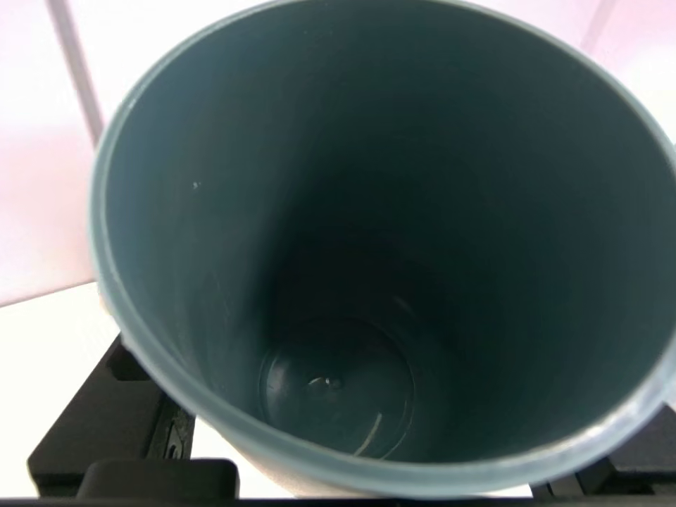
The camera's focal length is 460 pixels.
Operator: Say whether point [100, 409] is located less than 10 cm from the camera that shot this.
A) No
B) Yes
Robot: B
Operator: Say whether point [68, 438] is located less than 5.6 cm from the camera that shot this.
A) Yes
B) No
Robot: B
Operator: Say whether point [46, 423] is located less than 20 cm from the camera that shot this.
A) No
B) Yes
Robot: A
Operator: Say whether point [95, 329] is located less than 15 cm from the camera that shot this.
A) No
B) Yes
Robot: A
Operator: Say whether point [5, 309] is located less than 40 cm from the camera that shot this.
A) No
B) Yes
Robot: B
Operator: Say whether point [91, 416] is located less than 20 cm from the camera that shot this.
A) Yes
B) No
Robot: A
